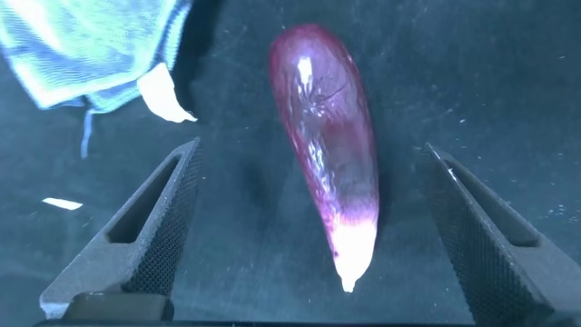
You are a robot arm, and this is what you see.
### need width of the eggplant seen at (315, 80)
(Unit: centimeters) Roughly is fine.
4

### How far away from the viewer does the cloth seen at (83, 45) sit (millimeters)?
137

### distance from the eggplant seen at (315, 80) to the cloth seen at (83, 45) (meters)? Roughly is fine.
0.11

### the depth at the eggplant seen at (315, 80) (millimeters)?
128

